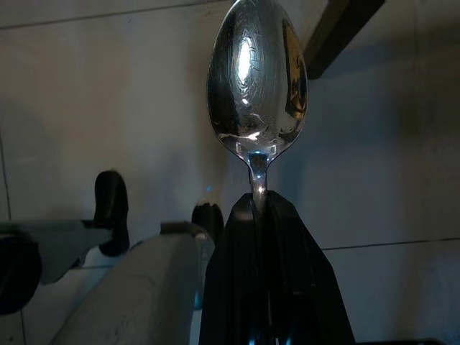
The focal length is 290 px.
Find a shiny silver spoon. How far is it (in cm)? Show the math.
Position in the image: (257, 100)
Opposite edges: (208, 107), (306, 107)
Span in pixels = 306 - 208 = 98 px
True span: about 4.0 cm
Depth = focal length * true span / span in pixels = 290 * 4.0 / 98 = 11.8 cm
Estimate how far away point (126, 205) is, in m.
0.68
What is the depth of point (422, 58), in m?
0.67
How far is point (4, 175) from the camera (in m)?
0.71
